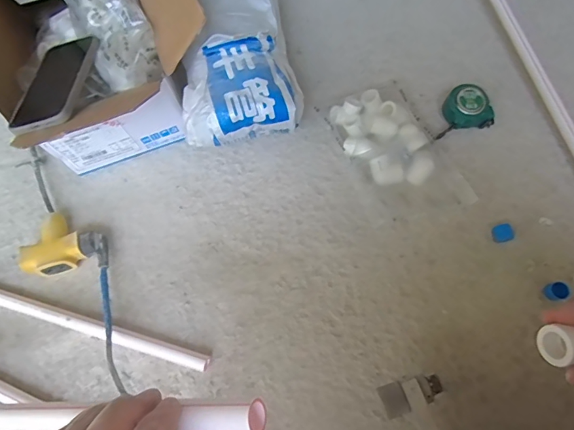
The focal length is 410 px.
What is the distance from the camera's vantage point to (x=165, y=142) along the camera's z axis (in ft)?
2.140

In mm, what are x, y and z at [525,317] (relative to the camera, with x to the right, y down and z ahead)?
(315, 136, 527)

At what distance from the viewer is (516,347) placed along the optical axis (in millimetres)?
517

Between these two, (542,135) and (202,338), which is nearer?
(202,338)

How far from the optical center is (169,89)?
55.8 centimetres

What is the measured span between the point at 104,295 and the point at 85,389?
0.411 feet

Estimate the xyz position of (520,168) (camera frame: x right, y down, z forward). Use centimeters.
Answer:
(35.3, -7.1, 60.5)

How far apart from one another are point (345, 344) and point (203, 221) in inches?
10.79

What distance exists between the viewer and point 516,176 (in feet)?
1.969

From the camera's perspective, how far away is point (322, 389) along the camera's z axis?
0.517 m

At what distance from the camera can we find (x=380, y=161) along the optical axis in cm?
58.7

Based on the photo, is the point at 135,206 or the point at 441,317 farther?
the point at 135,206

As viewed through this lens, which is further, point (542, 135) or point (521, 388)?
point (542, 135)

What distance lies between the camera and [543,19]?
0.695 meters

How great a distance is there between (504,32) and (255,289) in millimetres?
582

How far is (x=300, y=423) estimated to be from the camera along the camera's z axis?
1.672ft

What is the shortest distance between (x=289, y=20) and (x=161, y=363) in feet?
2.007

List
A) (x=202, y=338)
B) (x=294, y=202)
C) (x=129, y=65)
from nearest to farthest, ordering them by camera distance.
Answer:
1. (x=129, y=65)
2. (x=202, y=338)
3. (x=294, y=202)

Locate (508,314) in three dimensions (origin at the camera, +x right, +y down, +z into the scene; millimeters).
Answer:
(295, 132, 532)

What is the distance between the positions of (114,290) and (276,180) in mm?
285

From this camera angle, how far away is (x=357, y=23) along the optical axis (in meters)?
0.728

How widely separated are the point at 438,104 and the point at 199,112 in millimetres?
374

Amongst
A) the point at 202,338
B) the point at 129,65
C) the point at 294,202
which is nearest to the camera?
the point at 129,65
